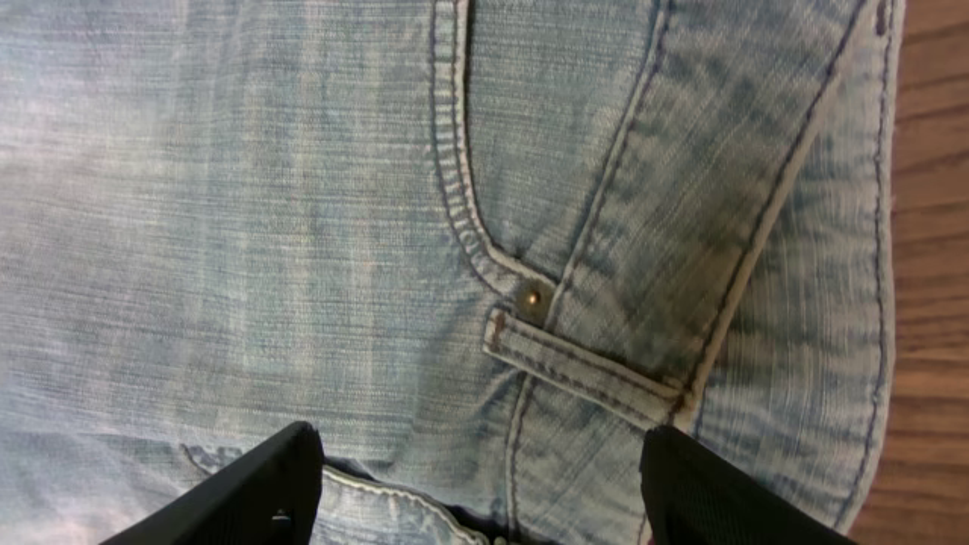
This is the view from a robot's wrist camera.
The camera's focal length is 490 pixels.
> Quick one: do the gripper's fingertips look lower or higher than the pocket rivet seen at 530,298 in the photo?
Lower.
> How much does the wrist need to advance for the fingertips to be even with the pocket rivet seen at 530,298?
3.8 centimetres.
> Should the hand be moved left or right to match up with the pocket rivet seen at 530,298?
Right.
